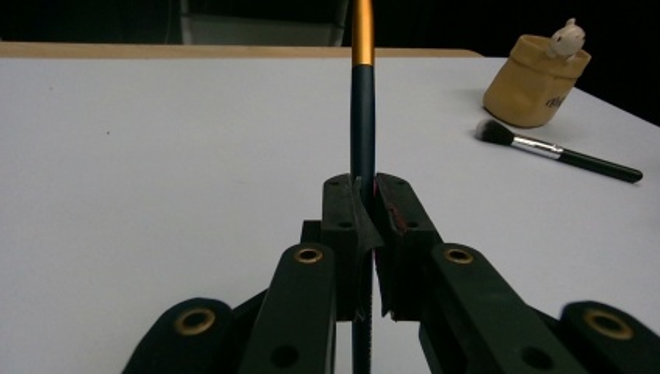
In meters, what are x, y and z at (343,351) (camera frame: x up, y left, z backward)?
(-0.070, -0.006, -0.142)

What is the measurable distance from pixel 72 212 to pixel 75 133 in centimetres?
7.9

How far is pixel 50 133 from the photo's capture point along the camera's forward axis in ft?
0.71

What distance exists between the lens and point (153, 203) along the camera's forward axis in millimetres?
188

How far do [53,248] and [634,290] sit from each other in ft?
1.05

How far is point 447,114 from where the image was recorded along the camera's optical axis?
35.7cm

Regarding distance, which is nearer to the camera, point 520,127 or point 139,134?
point 139,134

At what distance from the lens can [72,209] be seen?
174mm

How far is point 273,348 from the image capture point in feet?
0.15

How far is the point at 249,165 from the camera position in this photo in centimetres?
23.1

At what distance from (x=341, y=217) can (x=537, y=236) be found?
8.25 inches

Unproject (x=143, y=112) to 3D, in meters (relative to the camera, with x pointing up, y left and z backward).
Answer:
(0.057, 0.142, -0.257)

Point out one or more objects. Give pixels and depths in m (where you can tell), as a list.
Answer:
- gold band (363, 38)
- black makeup brush (558, 150): 0.312 m
- tan sack-shaped pot (536, 80): 0.330 m

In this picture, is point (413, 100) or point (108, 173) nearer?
point (108, 173)

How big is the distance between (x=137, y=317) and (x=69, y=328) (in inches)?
0.93

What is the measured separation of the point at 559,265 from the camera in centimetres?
21.0

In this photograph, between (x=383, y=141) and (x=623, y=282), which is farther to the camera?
(x=383, y=141)

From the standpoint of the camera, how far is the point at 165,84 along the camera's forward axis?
298 mm
